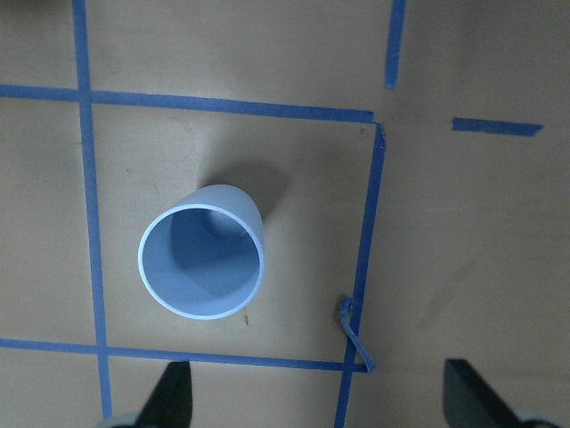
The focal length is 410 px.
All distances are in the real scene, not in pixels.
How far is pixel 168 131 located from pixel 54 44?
4.17 inches

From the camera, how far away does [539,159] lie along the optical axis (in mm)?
340

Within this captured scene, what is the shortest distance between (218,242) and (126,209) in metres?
0.084

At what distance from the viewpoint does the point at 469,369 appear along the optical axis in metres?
0.134

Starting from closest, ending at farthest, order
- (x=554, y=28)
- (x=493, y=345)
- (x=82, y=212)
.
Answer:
1. (x=554, y=28)
2. (x=82, y=212)
3. (x=493, y=345)

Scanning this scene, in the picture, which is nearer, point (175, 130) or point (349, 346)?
point (175, 130)

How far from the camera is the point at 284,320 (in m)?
0.389

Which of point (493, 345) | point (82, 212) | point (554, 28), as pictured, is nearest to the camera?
point (554, 28)

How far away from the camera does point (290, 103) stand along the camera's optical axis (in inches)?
12.92

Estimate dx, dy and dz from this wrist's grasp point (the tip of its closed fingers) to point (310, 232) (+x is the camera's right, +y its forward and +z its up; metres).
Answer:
(0.007, 0.201, 0.042)

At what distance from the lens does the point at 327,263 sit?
1.216ft

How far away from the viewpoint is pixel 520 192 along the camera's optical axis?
0.348 m

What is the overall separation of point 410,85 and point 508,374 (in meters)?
0.299

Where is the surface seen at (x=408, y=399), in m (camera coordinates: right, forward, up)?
(0.121, 0.416, -0.187)

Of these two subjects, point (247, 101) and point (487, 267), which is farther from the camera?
point (487, 267)

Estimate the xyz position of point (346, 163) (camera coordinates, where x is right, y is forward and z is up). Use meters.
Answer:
(0.047, 0.342, 0.041)

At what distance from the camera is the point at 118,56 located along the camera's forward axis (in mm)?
318

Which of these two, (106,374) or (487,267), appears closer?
(487,267)

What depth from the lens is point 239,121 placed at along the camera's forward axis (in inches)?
13.10

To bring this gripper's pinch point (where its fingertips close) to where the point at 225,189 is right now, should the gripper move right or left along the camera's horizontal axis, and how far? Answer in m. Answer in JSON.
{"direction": "left", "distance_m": 0.062}

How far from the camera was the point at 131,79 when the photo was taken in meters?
0.323

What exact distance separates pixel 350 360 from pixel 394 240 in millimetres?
130

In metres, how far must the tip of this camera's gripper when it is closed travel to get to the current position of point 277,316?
0.233

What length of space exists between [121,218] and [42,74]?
0.423ft

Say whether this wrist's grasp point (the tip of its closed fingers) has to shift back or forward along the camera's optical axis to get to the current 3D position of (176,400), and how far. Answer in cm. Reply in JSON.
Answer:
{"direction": "back", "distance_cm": 3.5}

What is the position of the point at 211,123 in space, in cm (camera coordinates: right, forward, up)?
(-6.3, 33.3, 7.3)

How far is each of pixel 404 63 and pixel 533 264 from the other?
213 millimetres
